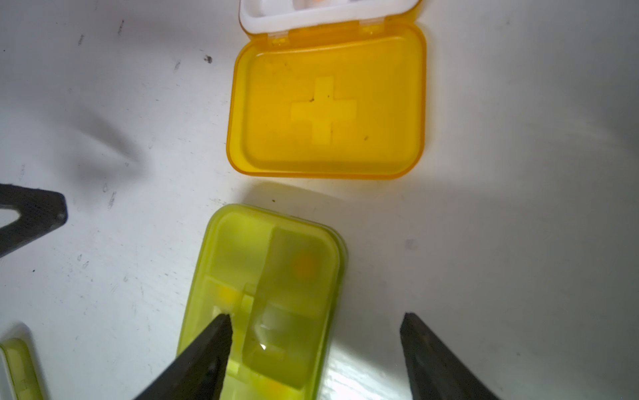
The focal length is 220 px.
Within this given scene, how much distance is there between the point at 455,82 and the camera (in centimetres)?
10.6

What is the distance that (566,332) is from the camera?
0.090 metres

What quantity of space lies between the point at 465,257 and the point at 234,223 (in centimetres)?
10.8

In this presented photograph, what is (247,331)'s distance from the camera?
10.3 cm

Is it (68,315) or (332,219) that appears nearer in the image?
(332,219)

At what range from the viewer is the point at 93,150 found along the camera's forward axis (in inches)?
6.19

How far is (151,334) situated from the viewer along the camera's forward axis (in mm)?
135

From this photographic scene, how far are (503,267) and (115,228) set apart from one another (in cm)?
21.9

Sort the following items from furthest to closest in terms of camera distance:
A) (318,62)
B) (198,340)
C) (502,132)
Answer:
(318,62) → (502,132) → (198,340)

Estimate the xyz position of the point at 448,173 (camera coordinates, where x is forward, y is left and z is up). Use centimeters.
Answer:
(10.4, -6.1, 1.1)

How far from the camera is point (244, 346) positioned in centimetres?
10.2

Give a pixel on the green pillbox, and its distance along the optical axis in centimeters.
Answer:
(270, 263), 10.4 centimeters

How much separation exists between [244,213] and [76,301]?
0.477 ft

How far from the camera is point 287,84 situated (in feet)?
0.412

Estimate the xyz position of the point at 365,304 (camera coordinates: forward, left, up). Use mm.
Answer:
(109, -23, -48)

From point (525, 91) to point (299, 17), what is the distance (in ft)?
0.362

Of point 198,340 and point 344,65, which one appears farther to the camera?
point 344,65

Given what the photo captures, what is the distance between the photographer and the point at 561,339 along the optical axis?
9.0 cm
